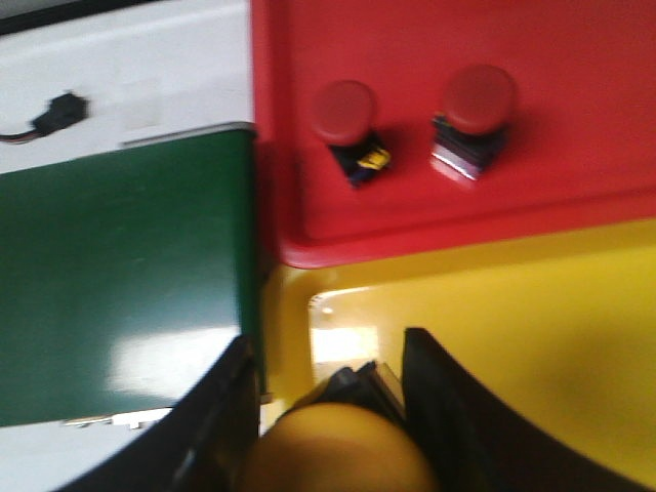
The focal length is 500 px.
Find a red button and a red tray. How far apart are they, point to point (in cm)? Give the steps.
Red button: pixel (482, 92), depth ≈ 26.3 cm
Red tray: pixel (575, 166), depth ≈ 31.8 cm
Difference across the image ≈ 8.1 cm
Depth difference = 31.8 − 26.3 = 5.5 cm
Total distance = √(difference across the image² + depth difference²) = √(8.1² + 5.5²) = 9.8 cm
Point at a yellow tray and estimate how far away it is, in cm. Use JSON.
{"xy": [547, 317], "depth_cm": 30.3}
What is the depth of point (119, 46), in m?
0.403
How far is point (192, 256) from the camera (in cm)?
27.8
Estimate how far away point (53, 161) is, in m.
0.389
